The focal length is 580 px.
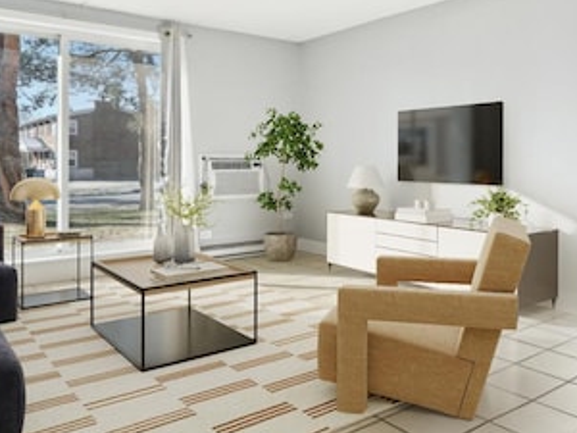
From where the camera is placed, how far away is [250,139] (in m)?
6.87

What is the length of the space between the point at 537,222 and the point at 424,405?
90.0 inches

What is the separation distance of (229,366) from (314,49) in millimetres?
4551

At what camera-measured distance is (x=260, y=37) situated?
688cm

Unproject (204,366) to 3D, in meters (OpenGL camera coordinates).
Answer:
(-0.43, -0.81, -3.44)

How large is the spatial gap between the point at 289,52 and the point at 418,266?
4513mm

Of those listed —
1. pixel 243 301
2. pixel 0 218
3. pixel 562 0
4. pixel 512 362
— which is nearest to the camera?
pixel 512 362

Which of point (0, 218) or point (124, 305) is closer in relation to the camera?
point (124, 305)

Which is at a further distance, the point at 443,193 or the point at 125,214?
the point at 125,214

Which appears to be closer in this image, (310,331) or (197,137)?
(310,331)

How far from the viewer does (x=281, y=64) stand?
23.1 ft

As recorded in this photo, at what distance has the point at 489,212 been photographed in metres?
4.45

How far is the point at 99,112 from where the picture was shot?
6.24m

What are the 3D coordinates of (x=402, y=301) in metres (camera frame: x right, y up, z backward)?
(0.51, -0.36, -2.51)

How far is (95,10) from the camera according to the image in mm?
5964

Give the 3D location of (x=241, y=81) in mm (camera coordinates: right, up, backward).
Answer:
(-515, 1574, -6776)

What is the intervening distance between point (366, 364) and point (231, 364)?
3.29ft

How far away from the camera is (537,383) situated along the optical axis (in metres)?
2.91

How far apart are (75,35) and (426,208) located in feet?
12.7

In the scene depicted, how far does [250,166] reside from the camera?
6902 millimetres

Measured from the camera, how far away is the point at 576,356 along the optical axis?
3.24 m

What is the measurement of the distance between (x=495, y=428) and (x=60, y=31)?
17.7 ft

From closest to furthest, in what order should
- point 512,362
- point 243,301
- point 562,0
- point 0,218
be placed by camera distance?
point 512,362 → point 562,0 → point 243,301 → point 0,218
